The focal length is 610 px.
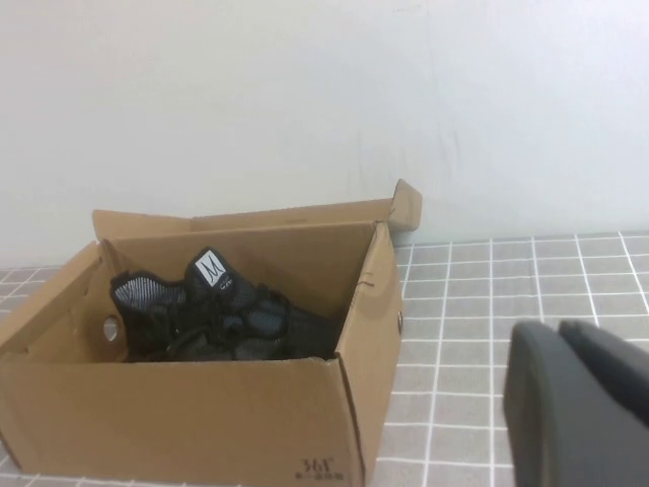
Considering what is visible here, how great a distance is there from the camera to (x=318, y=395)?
0.410 meters

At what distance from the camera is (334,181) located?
30.78 inches

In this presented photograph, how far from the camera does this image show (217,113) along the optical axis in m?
0.771

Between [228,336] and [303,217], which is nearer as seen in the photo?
[228,336]

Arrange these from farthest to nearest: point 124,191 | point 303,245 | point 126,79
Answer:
point 124,191
point 126,79
point 303,245

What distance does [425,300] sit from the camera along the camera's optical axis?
0.670 meters

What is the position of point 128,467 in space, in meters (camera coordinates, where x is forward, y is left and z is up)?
(0.500, 0.152, -0.176)

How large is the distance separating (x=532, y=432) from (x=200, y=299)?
0.499 m

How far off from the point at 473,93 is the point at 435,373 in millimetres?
324

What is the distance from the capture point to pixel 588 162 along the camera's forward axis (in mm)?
699

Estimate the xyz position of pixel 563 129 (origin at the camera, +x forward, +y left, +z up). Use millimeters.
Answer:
(686, -276, 135)

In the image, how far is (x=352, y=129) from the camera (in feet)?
2.432

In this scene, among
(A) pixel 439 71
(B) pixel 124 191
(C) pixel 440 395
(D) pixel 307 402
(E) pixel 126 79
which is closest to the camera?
(D) pixel 307 402

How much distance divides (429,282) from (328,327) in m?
0.181

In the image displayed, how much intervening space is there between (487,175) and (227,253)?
0.326 m

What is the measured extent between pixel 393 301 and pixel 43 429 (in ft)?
1.038

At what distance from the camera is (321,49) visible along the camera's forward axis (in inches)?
27.57

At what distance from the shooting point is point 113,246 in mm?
676

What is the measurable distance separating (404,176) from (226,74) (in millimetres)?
249

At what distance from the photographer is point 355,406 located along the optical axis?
41.6 centimetres

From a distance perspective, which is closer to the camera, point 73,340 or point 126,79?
point 73,340

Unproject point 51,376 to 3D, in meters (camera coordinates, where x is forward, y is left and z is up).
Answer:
(0.465, 0.200, -0.096)

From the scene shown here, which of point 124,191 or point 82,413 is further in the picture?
point 124,191
